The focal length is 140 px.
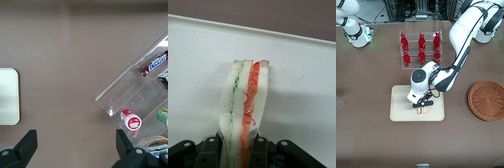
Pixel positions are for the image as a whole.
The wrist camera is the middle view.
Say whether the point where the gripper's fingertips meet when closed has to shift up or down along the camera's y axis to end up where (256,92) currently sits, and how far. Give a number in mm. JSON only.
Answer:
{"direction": "up", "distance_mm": 46}

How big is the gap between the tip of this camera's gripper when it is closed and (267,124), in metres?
0.074

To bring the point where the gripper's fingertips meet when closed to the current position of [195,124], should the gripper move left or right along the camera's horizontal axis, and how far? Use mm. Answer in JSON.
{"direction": "left", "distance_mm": 77}

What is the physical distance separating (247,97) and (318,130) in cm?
16.2

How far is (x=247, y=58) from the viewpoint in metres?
0.213

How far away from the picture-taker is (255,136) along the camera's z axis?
0.408ft

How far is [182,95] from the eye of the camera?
214mm

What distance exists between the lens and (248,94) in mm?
133

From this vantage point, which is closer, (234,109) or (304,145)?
(234,109)

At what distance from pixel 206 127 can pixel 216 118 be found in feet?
0.074

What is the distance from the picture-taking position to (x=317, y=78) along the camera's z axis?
219 millimetres

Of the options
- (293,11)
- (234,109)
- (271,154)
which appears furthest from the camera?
(293,11)

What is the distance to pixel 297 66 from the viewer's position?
0.216m

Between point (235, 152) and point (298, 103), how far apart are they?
0.144 metres

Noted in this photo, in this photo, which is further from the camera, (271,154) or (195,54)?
(195,54)

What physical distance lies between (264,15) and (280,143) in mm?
182

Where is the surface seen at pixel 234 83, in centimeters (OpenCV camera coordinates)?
(-1.8, 0.0, 14.0)

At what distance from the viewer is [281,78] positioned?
0.217 metres

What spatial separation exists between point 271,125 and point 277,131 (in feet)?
0.046

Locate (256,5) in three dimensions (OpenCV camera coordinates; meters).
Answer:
(0.007, -0.119, 0.207)

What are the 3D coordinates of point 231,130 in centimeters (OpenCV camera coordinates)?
(-1.8, 4.2, 11.9)

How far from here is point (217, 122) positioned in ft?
0.719

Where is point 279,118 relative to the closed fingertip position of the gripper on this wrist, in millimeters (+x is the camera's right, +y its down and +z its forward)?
(60, 3, 60)

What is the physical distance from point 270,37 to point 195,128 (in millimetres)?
189

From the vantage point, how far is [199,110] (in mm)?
217

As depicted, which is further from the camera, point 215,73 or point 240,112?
point 215,73

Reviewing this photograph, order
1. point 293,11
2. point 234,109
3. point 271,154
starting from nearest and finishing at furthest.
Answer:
1. point 271,154
2. point 234,109
3. point 293,11
